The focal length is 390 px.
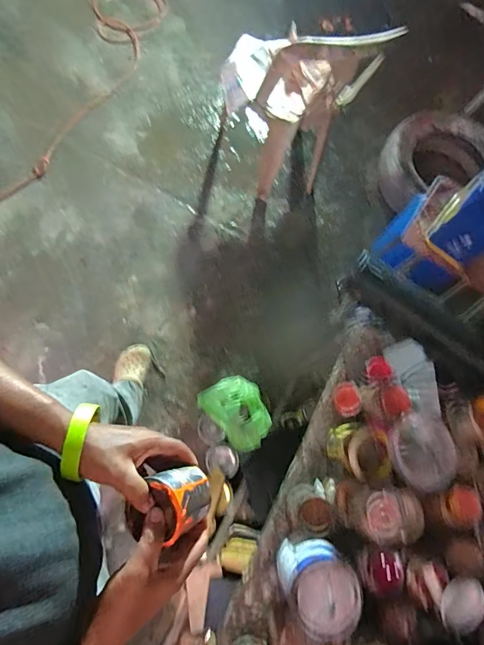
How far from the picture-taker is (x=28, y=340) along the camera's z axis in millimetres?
1440

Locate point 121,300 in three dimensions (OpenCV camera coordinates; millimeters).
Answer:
(-471, -88, 1524)

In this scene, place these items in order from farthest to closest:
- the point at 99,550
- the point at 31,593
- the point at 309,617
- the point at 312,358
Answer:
the point at 312,358 > the point at 309,617 > the point at 99,550 > the point at 31,593

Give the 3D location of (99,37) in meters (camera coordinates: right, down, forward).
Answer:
(-0.678, -1.357, 1.851)

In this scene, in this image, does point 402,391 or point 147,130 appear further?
point 147,130

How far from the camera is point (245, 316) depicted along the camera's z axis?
5.094 ft

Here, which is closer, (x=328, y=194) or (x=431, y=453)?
(x=431, y=453)

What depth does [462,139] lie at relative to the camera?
1.829m

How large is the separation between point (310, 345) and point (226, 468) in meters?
0.517

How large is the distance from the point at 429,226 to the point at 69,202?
53.68 inches

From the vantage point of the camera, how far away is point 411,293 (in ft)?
2.463

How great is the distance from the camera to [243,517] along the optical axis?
1184mm

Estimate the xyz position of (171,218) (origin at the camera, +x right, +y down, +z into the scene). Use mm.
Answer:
(-302, -445, 1656)

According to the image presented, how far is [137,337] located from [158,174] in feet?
2.487

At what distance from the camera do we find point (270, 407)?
139.2 cm

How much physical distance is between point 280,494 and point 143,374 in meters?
0.801

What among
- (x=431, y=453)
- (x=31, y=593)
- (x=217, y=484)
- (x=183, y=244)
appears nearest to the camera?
(x=31, y=593)

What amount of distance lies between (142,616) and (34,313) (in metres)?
1.330

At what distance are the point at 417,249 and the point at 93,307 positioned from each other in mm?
1162

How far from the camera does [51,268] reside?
149.9cm

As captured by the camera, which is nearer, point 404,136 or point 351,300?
point 351,300

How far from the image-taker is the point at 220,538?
1167 millimetres

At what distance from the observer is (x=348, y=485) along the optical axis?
2.189ft
